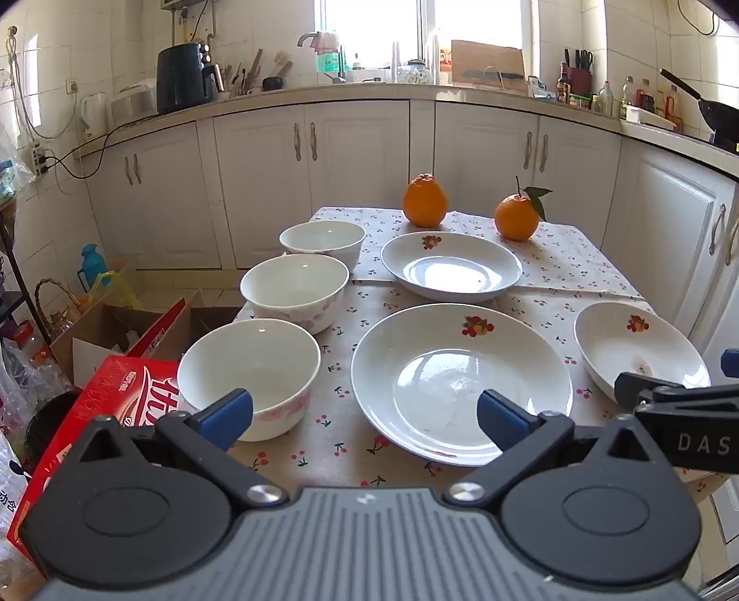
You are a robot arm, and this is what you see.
[INFO] the spot at pixel <410, 248> observed depth: 47.7 cm
[INFO] the spot at pixel <336, 171> observed depth: 117.8 cm
[INFO] the spot at pixel <80, 369> observed depth: 68.5 cm
[INFO] the spot at pixel <378, 332> observed depth: 30.1 cm
[INFO] the spot at pixel <504, 55> observed depth: 117.8 cm
[INFO] the spot at pixel <515, 68> observed depth: 118.4 cm
[INFO] the spot at pixel <392, 103> camera range: 101.6 cm
